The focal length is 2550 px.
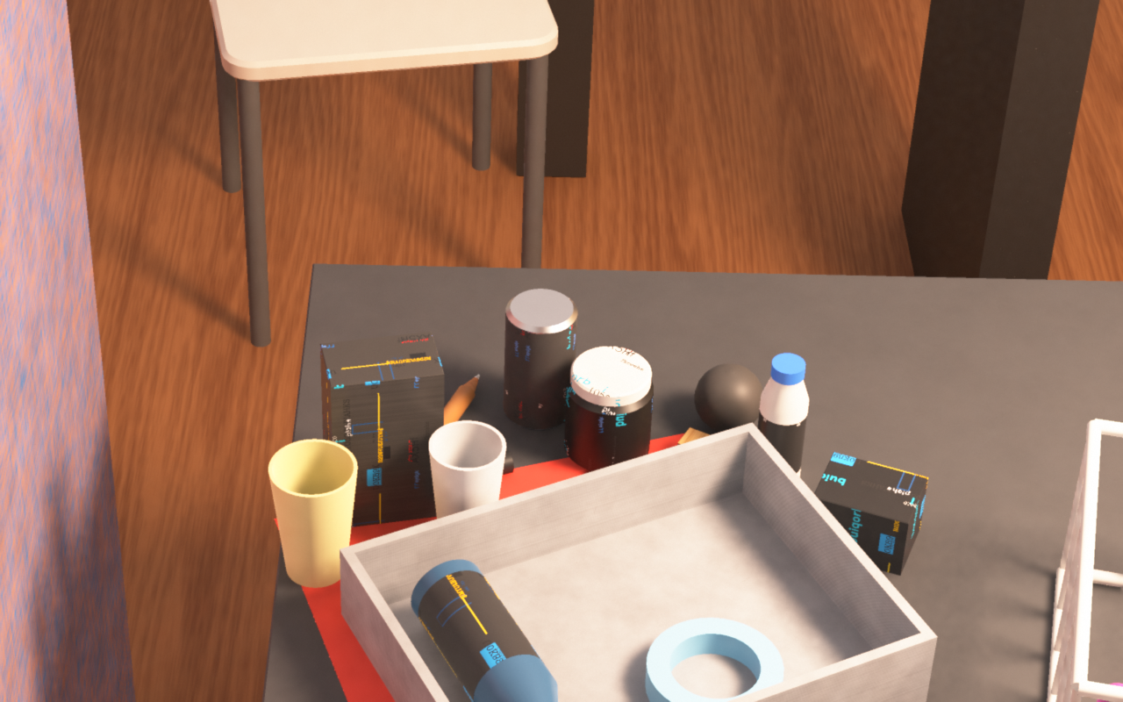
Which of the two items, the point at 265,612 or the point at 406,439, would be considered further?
the point at 265,612

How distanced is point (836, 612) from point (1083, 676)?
13.20 inches

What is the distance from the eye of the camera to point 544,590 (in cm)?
220.9

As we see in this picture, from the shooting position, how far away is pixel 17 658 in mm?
2222

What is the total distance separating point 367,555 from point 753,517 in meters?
0.369

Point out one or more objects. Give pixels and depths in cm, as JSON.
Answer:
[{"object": "bottle", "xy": [785, 409], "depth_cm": 227.1}]

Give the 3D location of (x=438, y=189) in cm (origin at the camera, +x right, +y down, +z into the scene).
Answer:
(-18.6, -24.3, 384.5)

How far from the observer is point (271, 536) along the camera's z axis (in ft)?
10.583

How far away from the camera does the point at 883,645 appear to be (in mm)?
2148

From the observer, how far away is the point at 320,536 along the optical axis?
216.3 cm

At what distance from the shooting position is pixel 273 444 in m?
3.367

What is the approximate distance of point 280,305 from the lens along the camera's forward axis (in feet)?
11.828

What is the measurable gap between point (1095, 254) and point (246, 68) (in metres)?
1.318

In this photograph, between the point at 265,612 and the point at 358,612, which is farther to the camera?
the point at 265,612

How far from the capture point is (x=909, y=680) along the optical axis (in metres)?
2.095

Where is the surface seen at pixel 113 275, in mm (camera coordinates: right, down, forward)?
(-640, -107, 3647)

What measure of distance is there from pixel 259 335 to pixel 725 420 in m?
1.295
